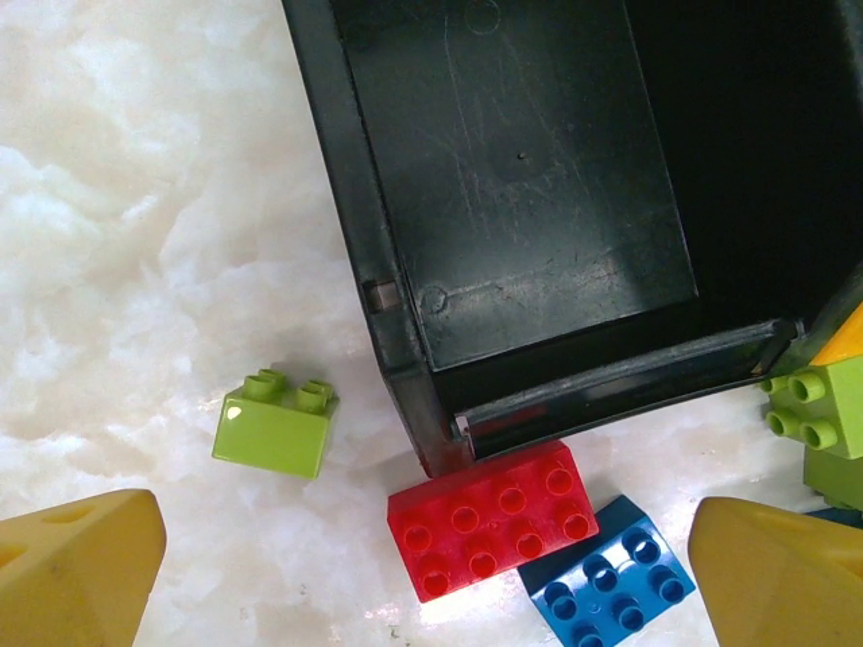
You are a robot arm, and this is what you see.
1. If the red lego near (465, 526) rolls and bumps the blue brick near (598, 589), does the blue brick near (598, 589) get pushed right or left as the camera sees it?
right
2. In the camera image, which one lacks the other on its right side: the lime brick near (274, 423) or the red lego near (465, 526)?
the red lego
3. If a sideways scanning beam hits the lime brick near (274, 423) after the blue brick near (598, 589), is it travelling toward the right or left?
left
